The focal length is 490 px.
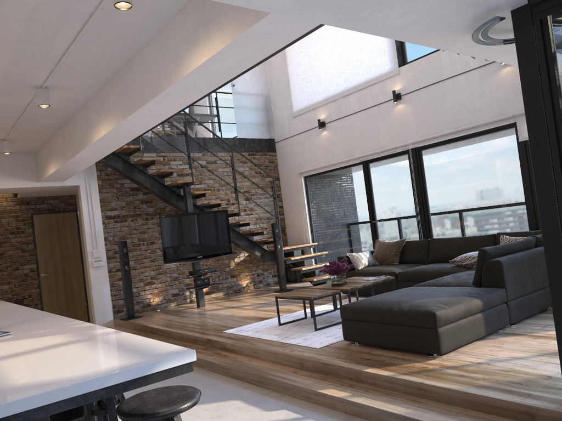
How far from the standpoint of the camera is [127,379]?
1.49m

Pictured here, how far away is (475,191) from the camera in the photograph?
22.0 ft

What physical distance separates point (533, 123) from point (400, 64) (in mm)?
5320

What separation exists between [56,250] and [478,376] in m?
7.95

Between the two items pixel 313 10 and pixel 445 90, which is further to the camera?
pixel 445 90

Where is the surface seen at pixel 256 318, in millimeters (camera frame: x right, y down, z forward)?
(-309, 1268, 6148)

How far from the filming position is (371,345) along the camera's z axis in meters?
4.14

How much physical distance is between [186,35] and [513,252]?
3426 mm

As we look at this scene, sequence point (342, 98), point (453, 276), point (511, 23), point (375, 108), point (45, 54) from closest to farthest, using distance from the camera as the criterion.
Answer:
point (511, 23)
point (45, 54)
point (453, 276)
point (375, 108)
point (342, 98)

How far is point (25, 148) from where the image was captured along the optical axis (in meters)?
6.86

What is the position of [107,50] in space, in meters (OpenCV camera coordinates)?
(-1.38, -1.34, 3.88)

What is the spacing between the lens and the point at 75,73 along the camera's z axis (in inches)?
169

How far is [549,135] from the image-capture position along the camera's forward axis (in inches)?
93.0

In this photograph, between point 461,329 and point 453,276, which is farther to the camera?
point 453,276

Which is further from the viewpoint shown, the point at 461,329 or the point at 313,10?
the point at 461,329

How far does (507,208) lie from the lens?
20.9 ft

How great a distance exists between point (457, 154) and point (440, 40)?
4.32m

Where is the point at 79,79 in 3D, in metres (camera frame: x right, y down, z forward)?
(-1.84, -1.27, 4.45)

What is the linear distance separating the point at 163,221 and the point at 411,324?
15.3ft

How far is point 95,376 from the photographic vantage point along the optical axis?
1.45 meters

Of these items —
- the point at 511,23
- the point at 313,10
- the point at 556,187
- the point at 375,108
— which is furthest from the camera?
the point at 375,108

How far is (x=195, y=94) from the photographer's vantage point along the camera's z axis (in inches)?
152

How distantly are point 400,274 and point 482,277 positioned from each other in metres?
1.96
